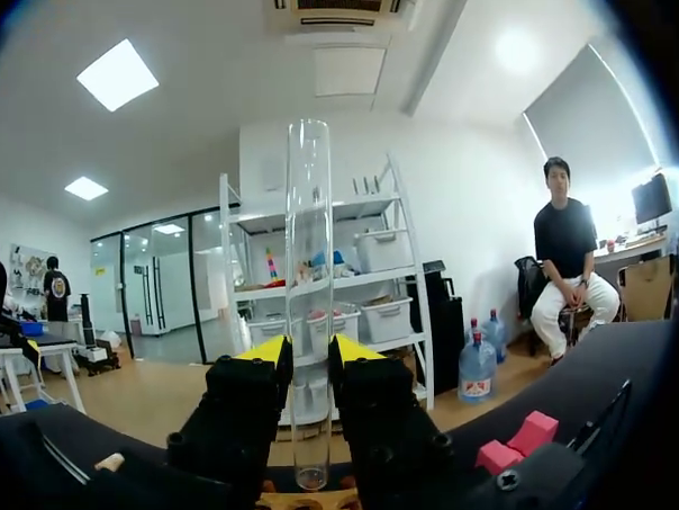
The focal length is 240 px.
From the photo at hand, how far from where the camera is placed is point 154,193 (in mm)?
2742

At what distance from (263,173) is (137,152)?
176.8 centimetres

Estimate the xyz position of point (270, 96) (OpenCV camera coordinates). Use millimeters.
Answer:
(-584, -1421, 1713)

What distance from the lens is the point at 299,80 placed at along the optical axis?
1589 millimetres

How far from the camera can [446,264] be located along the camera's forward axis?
1.936 m

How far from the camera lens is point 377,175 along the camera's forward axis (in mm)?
1993

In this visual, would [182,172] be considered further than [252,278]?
Yes

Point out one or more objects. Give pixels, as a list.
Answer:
- test tube (308, 214)
- wooden rack (304, 509)

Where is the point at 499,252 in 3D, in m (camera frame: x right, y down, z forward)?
(1.604, -0.014, 1.980)

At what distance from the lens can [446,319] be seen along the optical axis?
1.515 meters

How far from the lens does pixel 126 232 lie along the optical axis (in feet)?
9.888

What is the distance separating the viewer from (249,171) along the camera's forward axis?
1891 mm

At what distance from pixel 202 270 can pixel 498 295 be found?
145.23 inches

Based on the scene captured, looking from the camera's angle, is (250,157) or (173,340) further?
(173,340)

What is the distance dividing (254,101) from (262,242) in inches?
51.46

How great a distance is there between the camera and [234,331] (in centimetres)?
122.8

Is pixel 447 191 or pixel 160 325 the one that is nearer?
pixel 447 191

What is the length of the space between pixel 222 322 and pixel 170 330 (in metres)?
1.073
